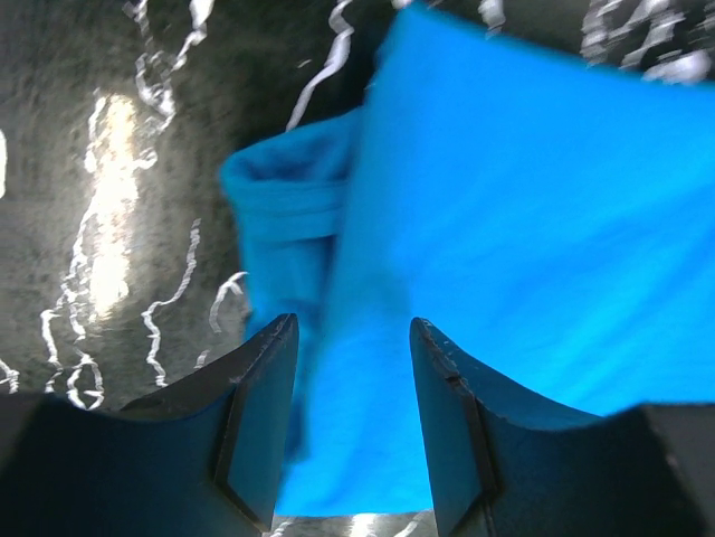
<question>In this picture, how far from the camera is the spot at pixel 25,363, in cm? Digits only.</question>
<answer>16</answer>
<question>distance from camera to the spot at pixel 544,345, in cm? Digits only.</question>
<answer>18</answer>
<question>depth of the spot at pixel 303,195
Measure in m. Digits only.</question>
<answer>0.14</answer>
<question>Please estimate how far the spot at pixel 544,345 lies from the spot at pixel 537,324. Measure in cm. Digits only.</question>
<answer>1</answer>
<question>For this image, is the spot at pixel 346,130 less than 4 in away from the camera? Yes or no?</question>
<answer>no</answer>
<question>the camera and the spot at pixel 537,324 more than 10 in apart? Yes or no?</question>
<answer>no</answer>
